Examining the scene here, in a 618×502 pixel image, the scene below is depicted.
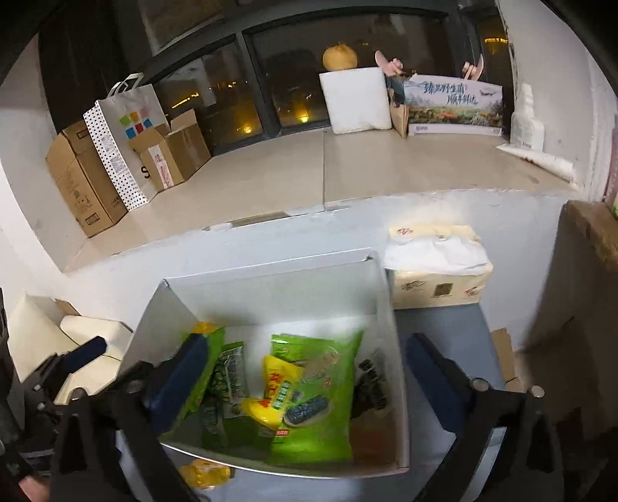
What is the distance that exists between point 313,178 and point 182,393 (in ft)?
1.207

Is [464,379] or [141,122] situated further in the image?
[141,122]

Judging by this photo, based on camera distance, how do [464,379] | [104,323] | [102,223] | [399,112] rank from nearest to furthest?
[464,379], [399,112], [102,223], [104,323]

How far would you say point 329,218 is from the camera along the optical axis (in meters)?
0.318

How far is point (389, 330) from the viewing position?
0.179 metres

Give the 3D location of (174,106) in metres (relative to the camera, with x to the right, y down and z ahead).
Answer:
(-0.494, -0.612, 0.649)

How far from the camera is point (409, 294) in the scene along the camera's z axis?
0.913ft

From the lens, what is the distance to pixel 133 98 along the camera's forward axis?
483 mm

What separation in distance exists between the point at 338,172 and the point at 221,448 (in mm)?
439

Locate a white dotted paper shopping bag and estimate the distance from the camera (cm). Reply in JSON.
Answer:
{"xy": [124, 143], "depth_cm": 48.9}

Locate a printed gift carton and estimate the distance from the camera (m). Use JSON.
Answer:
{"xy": [456, 104], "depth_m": 0.387}

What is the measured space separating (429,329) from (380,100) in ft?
1.777

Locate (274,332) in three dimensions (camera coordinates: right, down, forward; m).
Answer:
(-0.043, 0.094, 0.330)

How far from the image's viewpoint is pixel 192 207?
0.437 metres

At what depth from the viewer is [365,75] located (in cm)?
42.9

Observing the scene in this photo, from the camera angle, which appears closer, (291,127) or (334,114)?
(334,114)

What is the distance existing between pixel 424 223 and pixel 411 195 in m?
0.049

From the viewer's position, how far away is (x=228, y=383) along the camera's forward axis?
268 millimetres

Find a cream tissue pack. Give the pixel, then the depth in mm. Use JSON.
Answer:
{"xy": [437, 267], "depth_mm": 242}

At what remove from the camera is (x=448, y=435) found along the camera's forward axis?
172 mm

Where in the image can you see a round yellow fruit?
(339, 57)
